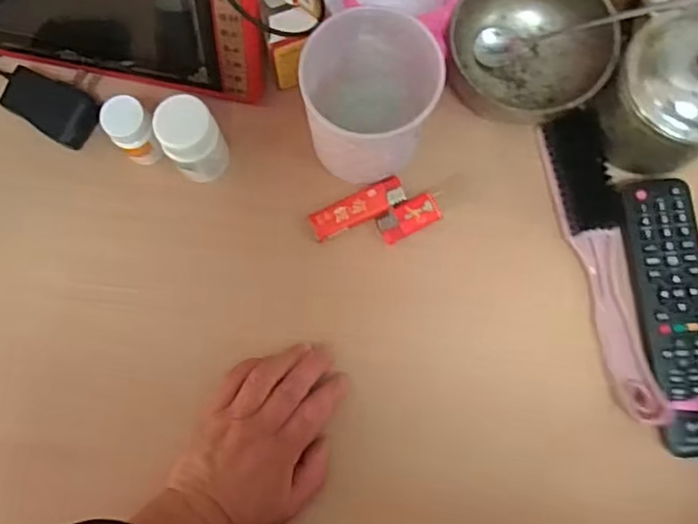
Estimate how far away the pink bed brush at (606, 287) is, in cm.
45.2
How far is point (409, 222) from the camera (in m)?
0.485
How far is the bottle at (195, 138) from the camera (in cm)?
46.8
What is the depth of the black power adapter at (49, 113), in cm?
51.2
